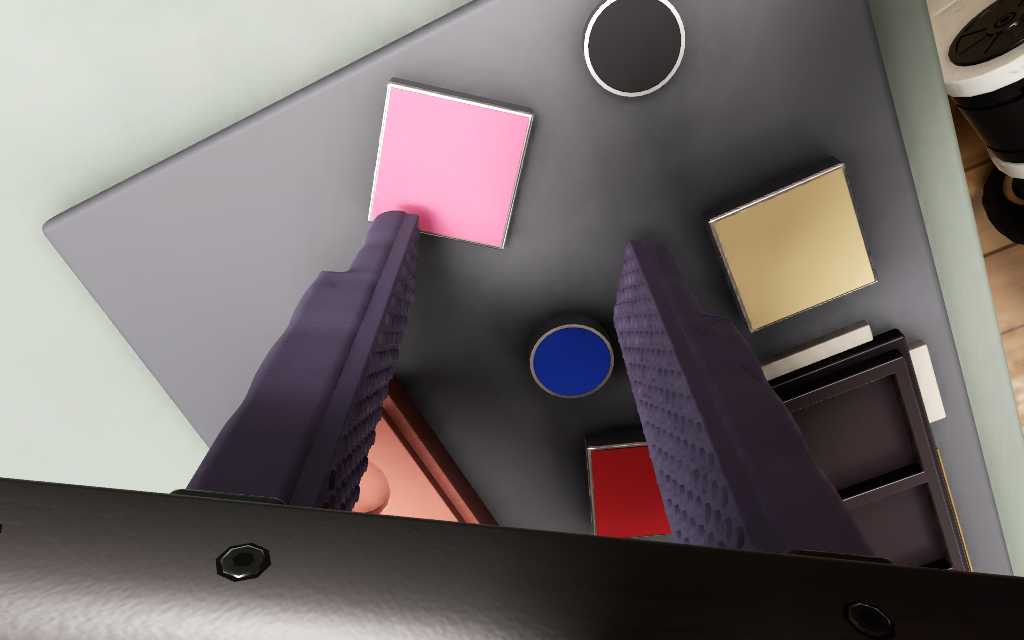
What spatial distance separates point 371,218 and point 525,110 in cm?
5.3

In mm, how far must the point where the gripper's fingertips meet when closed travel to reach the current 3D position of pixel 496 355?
49

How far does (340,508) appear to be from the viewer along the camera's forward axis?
0.381 ft

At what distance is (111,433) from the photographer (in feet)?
0.910

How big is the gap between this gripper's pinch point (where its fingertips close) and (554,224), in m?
0.029

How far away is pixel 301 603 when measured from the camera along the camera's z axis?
0.220ft

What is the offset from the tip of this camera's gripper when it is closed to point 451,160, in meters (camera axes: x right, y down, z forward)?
(-0.018, -0.030, 0.005)

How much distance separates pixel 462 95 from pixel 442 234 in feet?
0.127

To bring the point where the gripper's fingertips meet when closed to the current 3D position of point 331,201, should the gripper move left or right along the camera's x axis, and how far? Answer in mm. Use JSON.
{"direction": "left", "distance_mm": 55}

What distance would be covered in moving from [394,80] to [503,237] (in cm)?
5.2

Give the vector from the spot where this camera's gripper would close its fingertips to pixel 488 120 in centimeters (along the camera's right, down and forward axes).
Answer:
(-0.8, -4.0, 0.0)

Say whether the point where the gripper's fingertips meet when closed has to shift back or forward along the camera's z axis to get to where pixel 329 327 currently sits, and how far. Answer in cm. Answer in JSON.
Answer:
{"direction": "back", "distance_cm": 7.1}

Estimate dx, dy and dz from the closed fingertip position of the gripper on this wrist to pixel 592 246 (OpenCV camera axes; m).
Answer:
(0.022, -0.008, 0.025)

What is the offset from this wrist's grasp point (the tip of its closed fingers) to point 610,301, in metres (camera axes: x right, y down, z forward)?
(0.029, 0.008, 0.033)

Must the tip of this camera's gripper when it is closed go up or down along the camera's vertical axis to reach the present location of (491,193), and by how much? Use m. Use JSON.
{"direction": "up", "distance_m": 0.021}

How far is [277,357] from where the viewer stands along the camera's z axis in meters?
0.125

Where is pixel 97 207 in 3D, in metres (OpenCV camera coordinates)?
(-0.121, -0.033, 0.227)

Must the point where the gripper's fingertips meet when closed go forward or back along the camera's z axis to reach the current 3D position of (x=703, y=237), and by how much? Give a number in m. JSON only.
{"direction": "forward", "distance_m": 0.024}

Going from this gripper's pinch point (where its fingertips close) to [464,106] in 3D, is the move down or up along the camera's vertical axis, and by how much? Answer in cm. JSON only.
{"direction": "up", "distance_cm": 4.3}

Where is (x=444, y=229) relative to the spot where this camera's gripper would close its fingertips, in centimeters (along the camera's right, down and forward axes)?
(-2.1, -1.2, 1.3)
